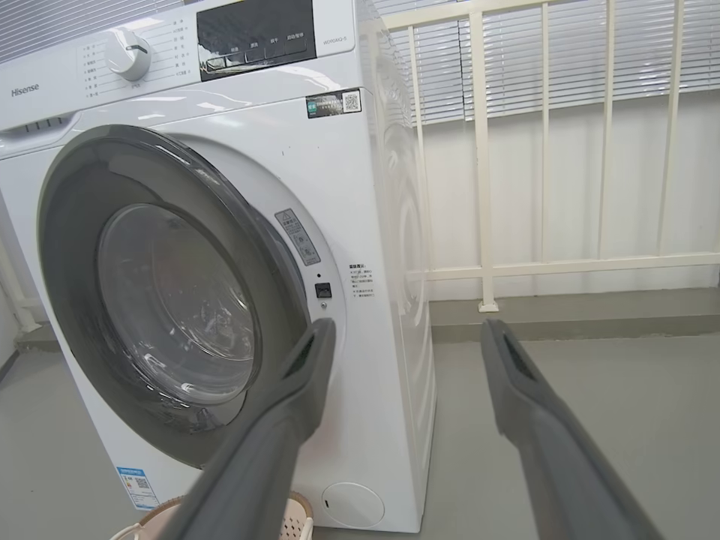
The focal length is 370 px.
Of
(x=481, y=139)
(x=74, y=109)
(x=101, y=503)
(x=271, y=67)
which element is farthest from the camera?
(x=481, y=139)

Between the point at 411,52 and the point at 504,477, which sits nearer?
the point at 504,477

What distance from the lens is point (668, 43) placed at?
0.957 metres

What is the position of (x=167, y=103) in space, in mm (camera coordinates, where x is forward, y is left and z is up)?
(479, 243, 210)

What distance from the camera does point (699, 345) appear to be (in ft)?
3.156

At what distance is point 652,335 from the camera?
1.072 m

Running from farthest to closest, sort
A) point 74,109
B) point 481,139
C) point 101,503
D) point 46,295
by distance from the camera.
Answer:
point 481,139
point 101,503
point 46,295
point 74,109

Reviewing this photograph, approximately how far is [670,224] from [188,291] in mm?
1395

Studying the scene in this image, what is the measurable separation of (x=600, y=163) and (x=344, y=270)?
1.055m

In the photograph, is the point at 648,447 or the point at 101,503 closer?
the point at 648,447

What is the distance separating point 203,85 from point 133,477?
70.5cm

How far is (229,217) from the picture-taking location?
1.414 feet

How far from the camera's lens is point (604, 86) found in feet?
3.395

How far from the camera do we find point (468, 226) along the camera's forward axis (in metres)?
1.228

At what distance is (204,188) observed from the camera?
1.415 feet

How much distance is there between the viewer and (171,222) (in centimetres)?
54.9

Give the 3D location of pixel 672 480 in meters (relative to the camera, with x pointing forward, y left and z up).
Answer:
(0.597, -0.565, -0.384)

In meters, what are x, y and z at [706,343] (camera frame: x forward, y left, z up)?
(0.968, -1.020, -0.218)

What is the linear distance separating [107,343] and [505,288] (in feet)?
3.912

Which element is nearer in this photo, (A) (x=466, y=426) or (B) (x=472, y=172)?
(A) (x=466, y=426)

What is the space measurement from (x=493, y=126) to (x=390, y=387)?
971 millimetres

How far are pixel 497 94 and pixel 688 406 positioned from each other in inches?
39.17

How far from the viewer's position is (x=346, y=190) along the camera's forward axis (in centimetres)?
45.1
